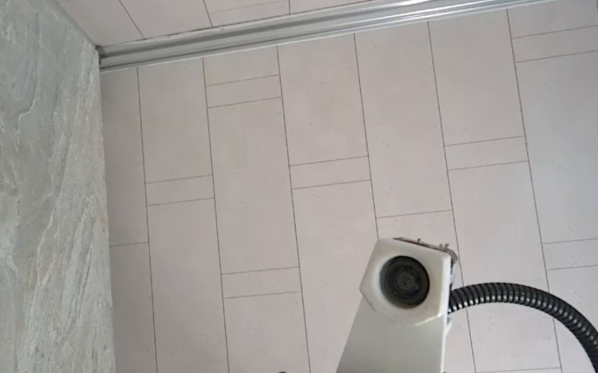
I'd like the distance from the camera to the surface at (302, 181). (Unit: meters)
~0.789 m
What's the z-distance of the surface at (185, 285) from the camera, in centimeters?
~76.0 cm
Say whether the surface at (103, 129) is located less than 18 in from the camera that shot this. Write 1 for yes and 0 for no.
0
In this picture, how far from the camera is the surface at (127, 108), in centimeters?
~79.8 cm
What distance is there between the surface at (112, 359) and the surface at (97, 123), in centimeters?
~34.3 cm
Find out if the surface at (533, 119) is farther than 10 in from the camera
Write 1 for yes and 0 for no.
1
